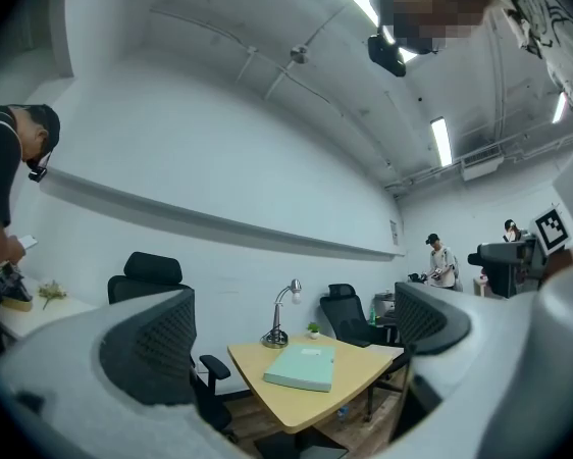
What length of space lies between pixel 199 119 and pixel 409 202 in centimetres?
457.3

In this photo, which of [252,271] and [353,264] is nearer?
[252,271]

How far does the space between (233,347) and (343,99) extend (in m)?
2.728

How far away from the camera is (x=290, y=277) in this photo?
4.701 ft

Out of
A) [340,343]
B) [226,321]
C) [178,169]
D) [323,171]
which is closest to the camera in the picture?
[340,343]

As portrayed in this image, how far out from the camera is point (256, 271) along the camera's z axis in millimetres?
1259

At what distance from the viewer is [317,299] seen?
1.572 m

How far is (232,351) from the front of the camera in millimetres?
663

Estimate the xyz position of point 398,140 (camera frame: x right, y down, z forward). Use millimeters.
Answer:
(1960, -1546, 2044)

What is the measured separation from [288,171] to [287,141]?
412 millimetres

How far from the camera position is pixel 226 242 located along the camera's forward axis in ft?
3.816

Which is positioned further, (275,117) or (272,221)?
(275,117)

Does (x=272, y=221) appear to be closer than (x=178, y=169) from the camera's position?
No

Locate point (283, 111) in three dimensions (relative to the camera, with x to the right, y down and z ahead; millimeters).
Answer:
(-50, -1478, 1616)

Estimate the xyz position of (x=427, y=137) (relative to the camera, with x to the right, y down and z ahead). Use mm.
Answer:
(2502, -1596, 1804)

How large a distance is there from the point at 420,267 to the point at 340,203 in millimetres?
2959

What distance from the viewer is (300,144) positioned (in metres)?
1.662

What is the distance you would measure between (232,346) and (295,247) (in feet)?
3.307

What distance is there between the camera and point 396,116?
164.7 centimetres

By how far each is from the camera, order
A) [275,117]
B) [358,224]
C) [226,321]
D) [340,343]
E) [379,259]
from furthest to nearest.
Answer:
[379,259] → [358,224] → [275,117] → [226,321] → [340,343]

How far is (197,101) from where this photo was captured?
99.6 cm

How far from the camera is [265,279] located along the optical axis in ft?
4.243

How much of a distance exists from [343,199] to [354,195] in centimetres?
35.3
